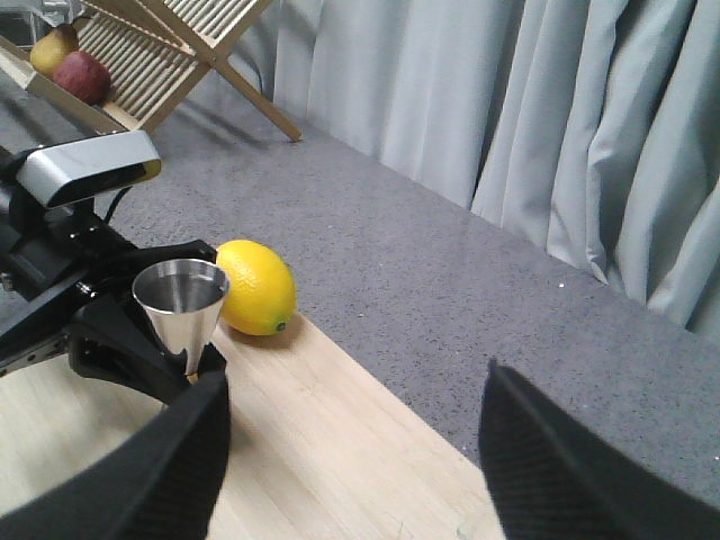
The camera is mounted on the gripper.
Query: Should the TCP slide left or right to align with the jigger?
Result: Left.
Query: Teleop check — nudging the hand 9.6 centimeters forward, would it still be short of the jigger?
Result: Yes.
